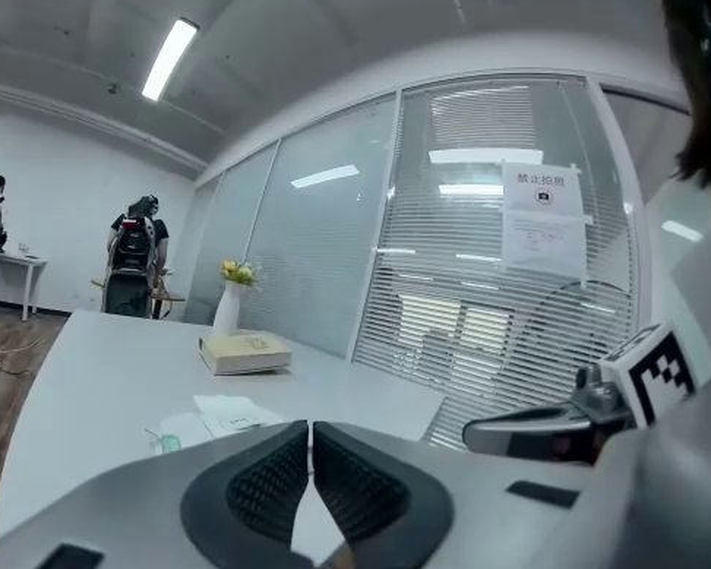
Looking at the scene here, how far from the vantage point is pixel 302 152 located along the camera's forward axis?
63.38 inches

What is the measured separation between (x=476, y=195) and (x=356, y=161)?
725 millimetres

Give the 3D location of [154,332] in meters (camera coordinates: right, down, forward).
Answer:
(-0.650, 0.143, 0.525)

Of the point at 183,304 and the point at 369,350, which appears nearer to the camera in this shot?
the point at 369,350

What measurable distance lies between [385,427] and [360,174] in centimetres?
125.7

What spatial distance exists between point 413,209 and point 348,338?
2.221 feet

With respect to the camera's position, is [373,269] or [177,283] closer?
[373,269]

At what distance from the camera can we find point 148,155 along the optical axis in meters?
2.457

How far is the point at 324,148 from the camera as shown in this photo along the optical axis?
1.485m

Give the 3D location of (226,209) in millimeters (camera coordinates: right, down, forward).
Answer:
(-1351, -848, 2089)

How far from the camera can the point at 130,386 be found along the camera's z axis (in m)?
0.224

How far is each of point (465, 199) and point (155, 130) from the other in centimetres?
434.3

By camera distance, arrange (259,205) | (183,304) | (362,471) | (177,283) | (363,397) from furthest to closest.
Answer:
(177,283)
(183,304)
(259,205)
(363,397)
(362,471)

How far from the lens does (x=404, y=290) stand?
0.976 m

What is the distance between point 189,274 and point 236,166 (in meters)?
1.467

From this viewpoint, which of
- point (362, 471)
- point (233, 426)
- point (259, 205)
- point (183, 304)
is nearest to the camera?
point (362, 471)

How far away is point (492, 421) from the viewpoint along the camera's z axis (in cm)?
16.2

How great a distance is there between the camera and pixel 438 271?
0.926 meters

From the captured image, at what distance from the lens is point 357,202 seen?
121.2cm

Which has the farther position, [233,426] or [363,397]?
[363,397]

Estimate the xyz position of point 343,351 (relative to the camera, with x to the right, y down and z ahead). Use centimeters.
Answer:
(-5.4, 32.2, 102.7)

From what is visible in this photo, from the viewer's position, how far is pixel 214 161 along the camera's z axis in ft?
9.216

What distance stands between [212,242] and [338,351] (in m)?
1.950
